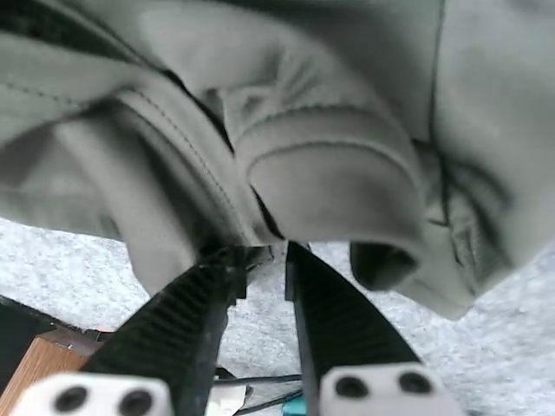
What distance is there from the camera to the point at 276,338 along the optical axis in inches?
8.84

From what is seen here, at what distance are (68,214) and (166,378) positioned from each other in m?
0.097

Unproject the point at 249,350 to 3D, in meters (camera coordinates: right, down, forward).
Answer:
(-0.014, 0.090, 0.240)

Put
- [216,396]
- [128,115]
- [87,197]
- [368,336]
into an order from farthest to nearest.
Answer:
[216,396]
[87,197]
[128,115]
[368,336]

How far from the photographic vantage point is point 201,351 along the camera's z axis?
0.295 ft

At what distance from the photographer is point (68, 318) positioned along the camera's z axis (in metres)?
0.234

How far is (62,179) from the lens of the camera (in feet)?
0.463

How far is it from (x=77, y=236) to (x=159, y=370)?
112 millimetres

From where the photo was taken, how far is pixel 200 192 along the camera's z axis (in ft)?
0.441

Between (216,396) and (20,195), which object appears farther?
(216,396)

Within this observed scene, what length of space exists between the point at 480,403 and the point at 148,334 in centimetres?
25.6

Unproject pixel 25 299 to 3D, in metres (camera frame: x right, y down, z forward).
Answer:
(-0.139, 0.055, 0.223)

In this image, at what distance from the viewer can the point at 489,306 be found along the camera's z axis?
6.73 inches

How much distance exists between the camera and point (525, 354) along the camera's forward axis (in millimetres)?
200

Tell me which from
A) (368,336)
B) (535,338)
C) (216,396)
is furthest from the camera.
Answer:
(216,396)

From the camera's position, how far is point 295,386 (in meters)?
0.268

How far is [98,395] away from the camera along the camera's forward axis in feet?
0.236

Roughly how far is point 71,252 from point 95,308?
54 millimetres

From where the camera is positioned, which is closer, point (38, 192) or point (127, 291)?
point (38, 192)

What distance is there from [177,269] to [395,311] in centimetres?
10.4

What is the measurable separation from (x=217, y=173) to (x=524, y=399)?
0.826ft

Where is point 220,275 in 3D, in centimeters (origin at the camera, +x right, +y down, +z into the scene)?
(-1.5, 2.2, 11.7)
